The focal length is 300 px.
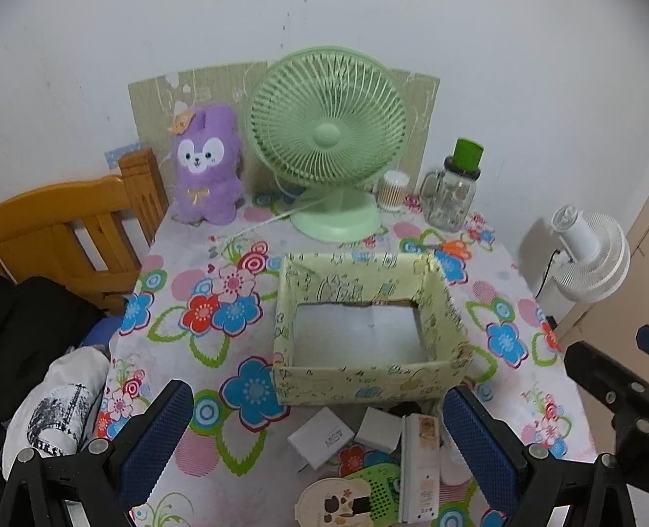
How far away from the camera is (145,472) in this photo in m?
0.06

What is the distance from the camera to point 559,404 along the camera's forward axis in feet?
1.03

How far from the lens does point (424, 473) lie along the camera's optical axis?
238 mm

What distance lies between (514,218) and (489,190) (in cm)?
16.0

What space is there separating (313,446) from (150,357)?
0.25 meters

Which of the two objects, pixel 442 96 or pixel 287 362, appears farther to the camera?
pixel 442 96

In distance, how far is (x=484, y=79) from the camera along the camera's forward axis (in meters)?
0.48

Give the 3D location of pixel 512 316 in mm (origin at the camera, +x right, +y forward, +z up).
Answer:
(318, 432, -80)

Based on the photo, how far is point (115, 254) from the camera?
63.4 centimetres

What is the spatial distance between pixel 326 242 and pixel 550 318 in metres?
1.41

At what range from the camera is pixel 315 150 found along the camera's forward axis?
0.37m

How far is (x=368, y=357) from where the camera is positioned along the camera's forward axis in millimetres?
362

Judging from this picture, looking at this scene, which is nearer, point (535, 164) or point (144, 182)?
point (144, 182)

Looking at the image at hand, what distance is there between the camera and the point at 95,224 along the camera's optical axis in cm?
56.1

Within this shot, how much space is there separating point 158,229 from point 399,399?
0.59 m

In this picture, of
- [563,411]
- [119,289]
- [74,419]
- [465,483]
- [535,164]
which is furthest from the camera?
[119,289]

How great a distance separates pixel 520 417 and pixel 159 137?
2.558 feet

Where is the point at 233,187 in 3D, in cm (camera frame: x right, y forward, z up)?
(-16.5, 52.0, 14.2)

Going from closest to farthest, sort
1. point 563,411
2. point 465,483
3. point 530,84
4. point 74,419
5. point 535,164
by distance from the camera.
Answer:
point 465,483
point 563,411
point 74,419
point 530,84
point 535,164

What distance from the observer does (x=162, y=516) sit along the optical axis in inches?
7.89

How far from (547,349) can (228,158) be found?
63.7 centimetres

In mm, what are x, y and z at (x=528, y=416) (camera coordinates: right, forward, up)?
(288, 305, -201)

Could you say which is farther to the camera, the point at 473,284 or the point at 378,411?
the point at 473,284
